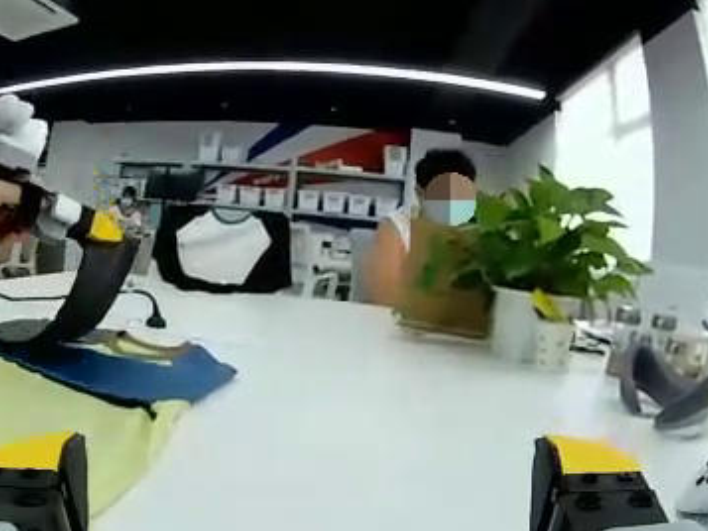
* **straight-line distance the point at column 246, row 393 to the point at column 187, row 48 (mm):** 3983
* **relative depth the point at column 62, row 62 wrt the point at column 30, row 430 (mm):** 3064
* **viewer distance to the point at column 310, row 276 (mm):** 2712
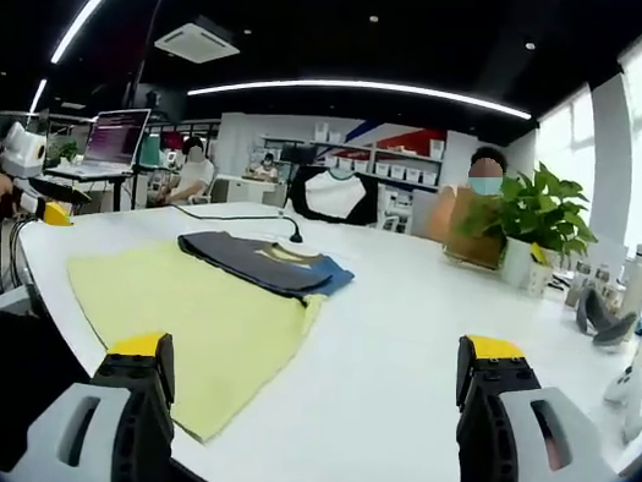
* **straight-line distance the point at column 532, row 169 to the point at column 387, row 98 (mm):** 3048
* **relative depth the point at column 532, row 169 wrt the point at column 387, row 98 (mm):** -1413
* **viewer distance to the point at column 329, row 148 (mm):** 5292
